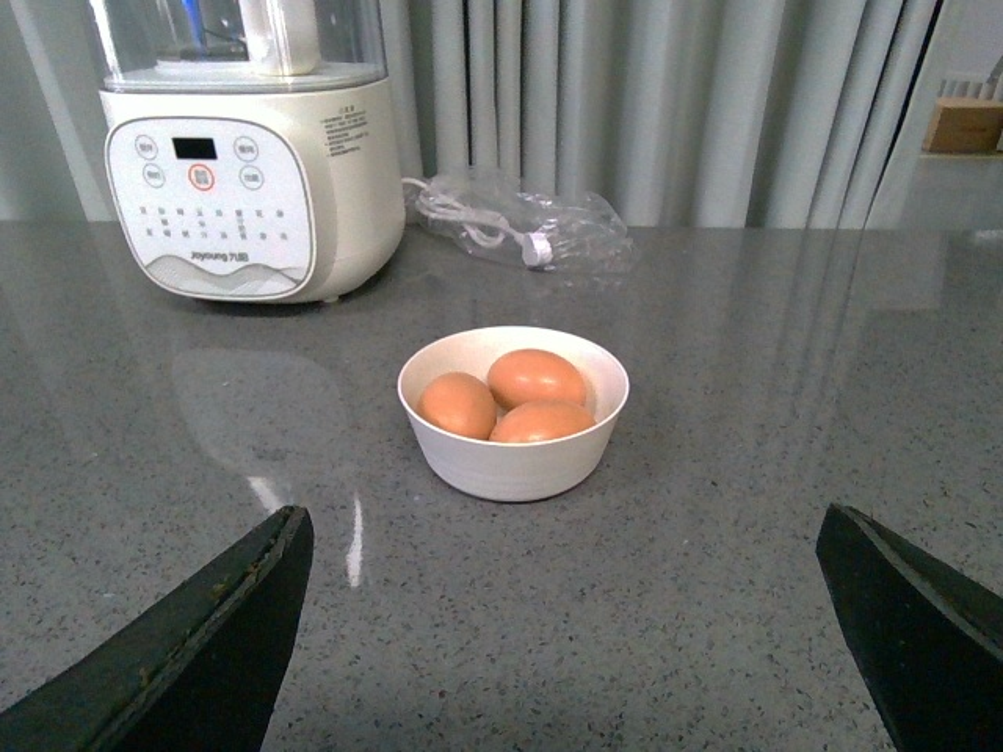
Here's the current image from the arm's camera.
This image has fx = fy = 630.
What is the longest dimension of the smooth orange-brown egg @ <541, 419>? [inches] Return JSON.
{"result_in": 1.8}
